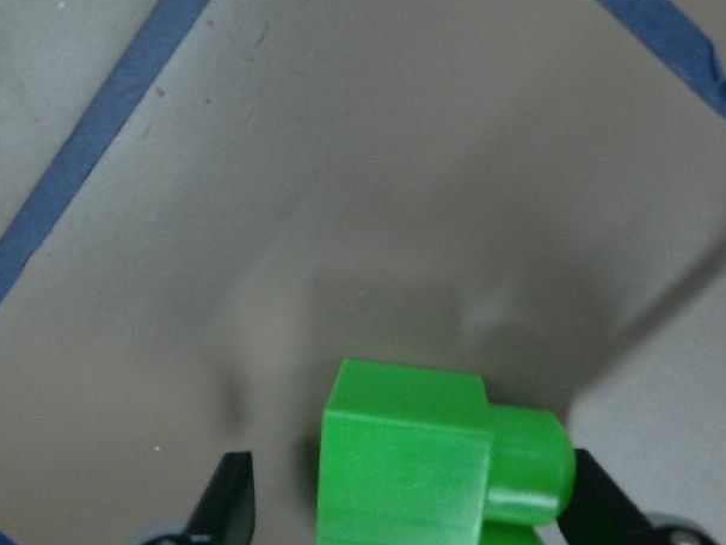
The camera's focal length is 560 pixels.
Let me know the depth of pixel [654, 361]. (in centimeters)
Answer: ~14.3 cm
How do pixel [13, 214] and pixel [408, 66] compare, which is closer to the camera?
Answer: pixel [408, 66]
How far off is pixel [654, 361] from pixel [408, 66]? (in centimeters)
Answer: ~9.7 cm
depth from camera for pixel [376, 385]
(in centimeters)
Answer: ~13.5 cm
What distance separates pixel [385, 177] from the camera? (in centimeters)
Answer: ~14.0 cm
